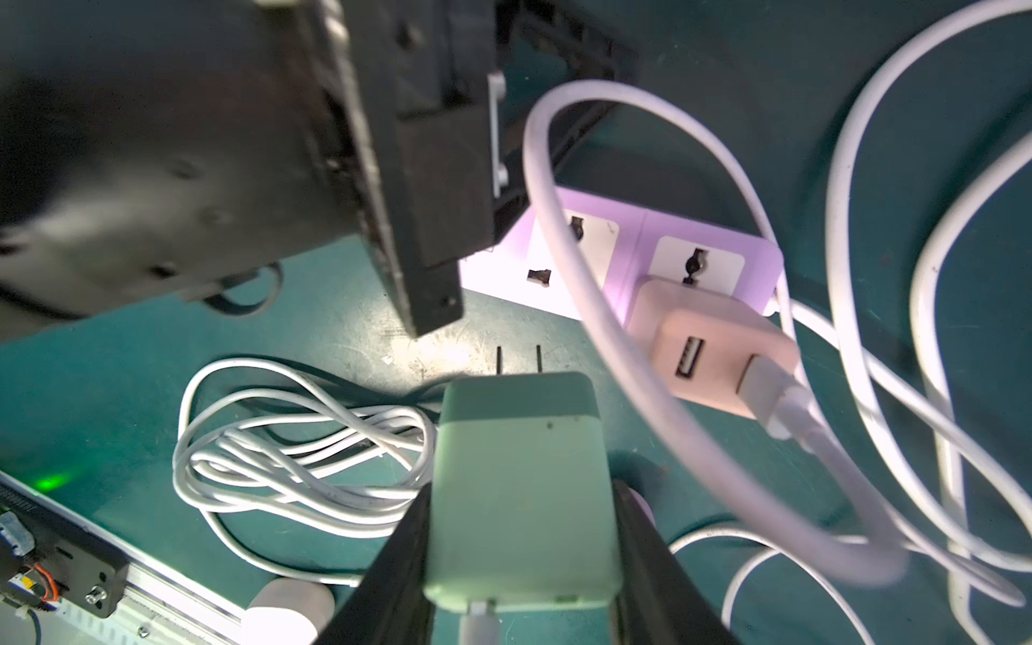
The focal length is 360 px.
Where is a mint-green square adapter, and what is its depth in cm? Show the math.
Location: (524, 547)
Edge pixels: (431, 496), (611, 489)
Span in pixels = √((611 - 431)² + (496 - 489)²) = 180 px
Physical span ≈ 3.9 cm
Distance = focal length · physical span / span in pixels = 360 · 3.9 / 180 = 7.8 cm
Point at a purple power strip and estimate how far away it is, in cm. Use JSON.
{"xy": [636, 243], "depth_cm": 14.2}
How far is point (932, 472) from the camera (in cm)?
18.4
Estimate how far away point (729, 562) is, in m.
0.22
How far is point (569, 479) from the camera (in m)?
0.08
